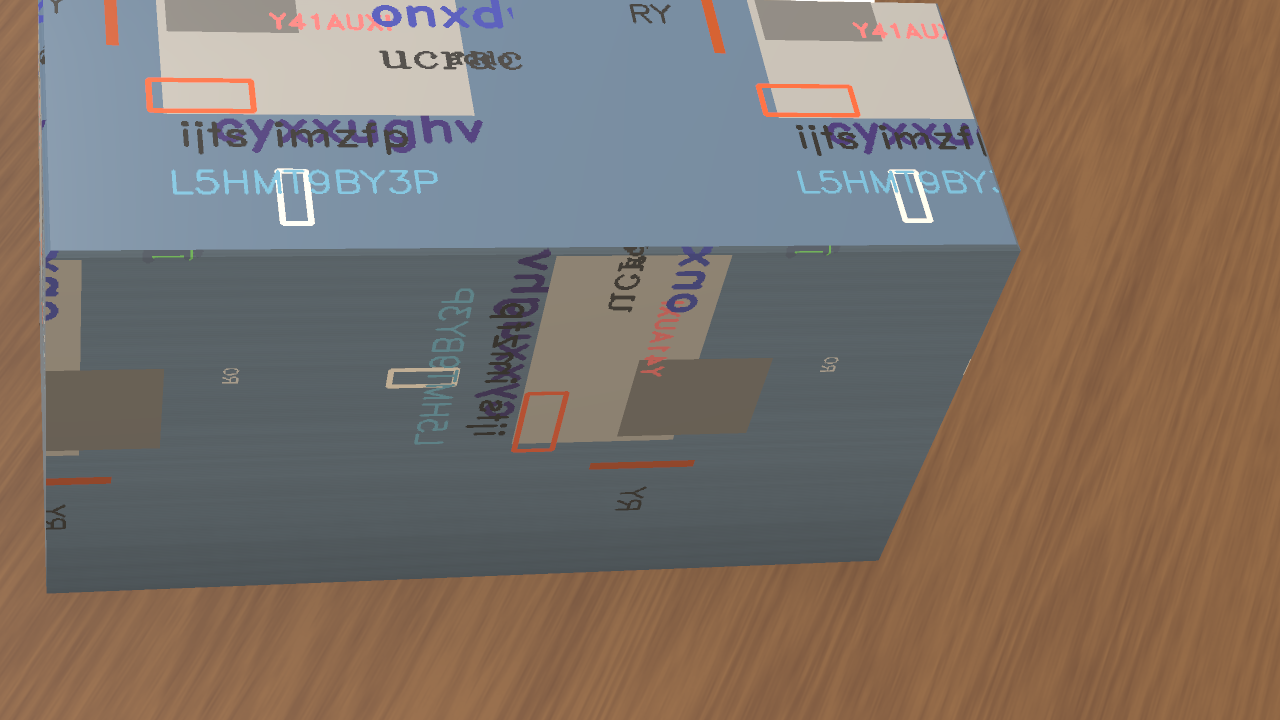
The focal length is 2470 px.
How much farther than the spot at pixel (320, 195) is the spot at pixel (645, 509) from the camera? Reply in plain English.
Close to 0.07m.
What distance is the spot at pixel (63, 588) from the camera at? Reply in plain English.
I'd say 0.45m.
If I drew a straight line from the box at (497, 284) to the spot at pixel (63, 588), how long would it be? Reply in plain English.
Straight line: 0.11m.
Which is closest to the camera between the spot at pixel (828, 610) and the box at (497, 284)? Reply in plain English.
The box at (497, 284) sits closer.
